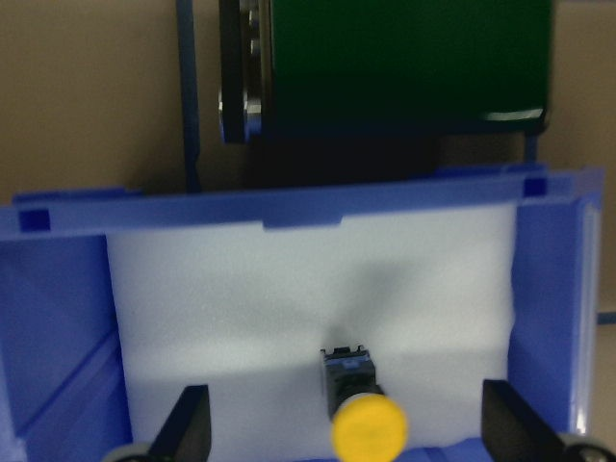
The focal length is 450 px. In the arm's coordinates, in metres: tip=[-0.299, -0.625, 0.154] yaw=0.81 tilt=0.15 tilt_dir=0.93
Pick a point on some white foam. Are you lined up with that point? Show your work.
White foam: at (232, 307)
Going straight down, the gripper lands at: (300, 305)
Gap right in the image ~ -0.044 m
Gap up in the image ~ 0.000 m
Image right, in the arm's axes = (cos(yaw), sin(yaw)) = (cos(0.81), sin(0.81)) = (0.689, 0.724)
Image up, in the arm's axes = (-sin(yaw), cos(yaw)) = (-0.724, 0.689)
Move = gap right * image right + gap up * image up = -0.044 * (0.689, 0.724) + 0.000 * (-0.724, 0.689) = (-0.030, -0.032) m
New position = tip + move = (-0.299, -0.625) + (-0.030, -0.032) = (-0.329, -0.657) m
Distance to move = sqrt((-0.030)**2 + (-0.032)**2) = 0.044 m
Lined up (within 0.02 m)? 0.044 >= 0.02, so no
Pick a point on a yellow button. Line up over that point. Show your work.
Yellow button: at (371, 427)
Going straight down, the gripper lands at: (300, 305)
Gap right in the image ~ 0.027 m
Gap up in the image ~ -0.047 m
Image right, in the arm's axes = (cos(yaw), sin(yaw)) = (cos(0.81), sin(0.81)) = (0.689, 0.724)
Image up, in the arm's axes = (-sin(yaw), cos(yaw)) = (-0.724, 0.689)
Move = gap right * image right + gap up * image up = 0.027 * (0.689, 0.724) + (-0.047) * (-0.724, 0.689) = (0.053, -0.013) m
New position = tip + move = (-0.299, -0.625) + (0.053, -0.013) = (-0.246, -0.638) m
Distance to move = sqrt(0.053**2 + (-0.013)**2) = 0.055 m
Lined up before the move (within 0.02 m)? 0.055 >= 0.02, so no
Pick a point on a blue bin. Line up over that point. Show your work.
Blue bin: at (63, 392)
Going straight down, the gripper lands at: (300, 305)
Gap right in the image ~ -0.121 m
Gap up in the image ~ -0.018 m
Image right, in the arm's axes = (cos(yaw), sin(yaw)) = (cos(0.81), sin(0.81)) = (0.689, 0.724)
Image up, in the arm's axes = (-sin(yaw), cos(yaw)) = (-0.724, 0.689)
Move = gap right * image right + gap up * image up = -0.121 * (0.689, 0.724) + (-0.018) * (-0.724, 0.689) = (-0.070, -0.100) m
New position = tip + move = (-0.299, -0.625) + (-0.070, -0.100) = (-0.369, -0.725) m
Distance to move = sqrt((-0.070)**2 + (-0.100)**2) = 0.122 m
Lined up before the move (within 0.02 m)? 0.122 >= 0.02, so no
